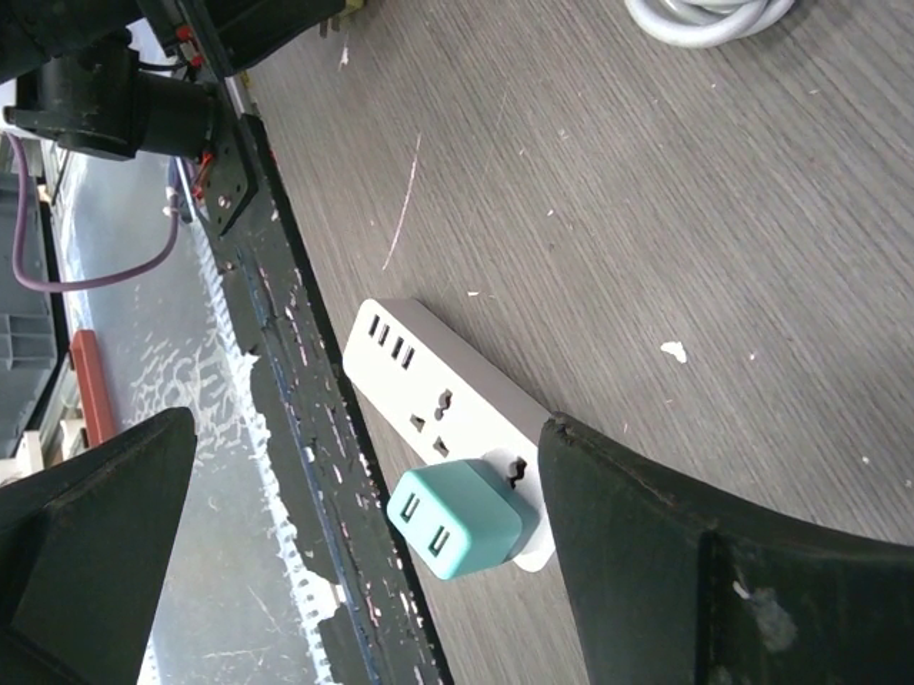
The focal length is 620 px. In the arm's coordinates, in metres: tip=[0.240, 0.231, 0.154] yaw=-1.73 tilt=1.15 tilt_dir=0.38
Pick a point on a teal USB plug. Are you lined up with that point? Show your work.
Teal USB plug: pixel (454, 510)
Going straight down, the gripper lands at: (641, 402)
Offset right in the picture ≈ -0.038 m
Offset up in the picture ≈ -0.039 m
Picture right, in the arm's axes = (cos(yaw), sin(yaw)) = (cos(-1.73), sin(-1.73)) = (-0.159, -0.987)
Picture up, in the arm's axes = (-sin(yaw), cos(yaw)) = (0.987, -0.159)
Move = offset right × picture right + offset up × picture up = -0.038 × (-0.159, -0.987) + (-0.039) × (0.987, -0.159) = (-0.032, 0.044) m
Goal = tip + move = (0.240, 0.231) + (-0.032, 0.044) = (0.208, 0.275) m
Distance to move = √((-0.032)² + 0.044²) = 0.054 m
Lined up (within 0.02 m)? 0.054 ≥ 0.02, so no
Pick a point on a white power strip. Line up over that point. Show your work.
White power strip: pixel (463, 414)
Going straight down, the gripper lands at: (641, 402)
Offset right in the picture ≈ -0.071 m
Offset up in the picture ≈ -0.007 m
Picture right, in the arm's axes = (cos(yaw), sin(yaw)) = (cos(-1.73), sin(-1.73)) = (-0.159, -0.987)
Picture up, in the arm's axes = (-sin(yaw), cos(yaw)) = (0.987, -0.159)
Move = offset right × picture right + offset up × picture up = -0.071 × (-0.159, -0.987) + (-0.007) × (0.987, -0.159) = (0.004, 0.071) m
Goal = tip + move = (0.240, 0.231) + (0.004, 0.071) = (0.244, 0.302) m
Distance to move = √(0.004² + 0.071²) = 0.071 m
Lined up before moving (within 0.02 m)? 0.071 ≥ 0.02, so no
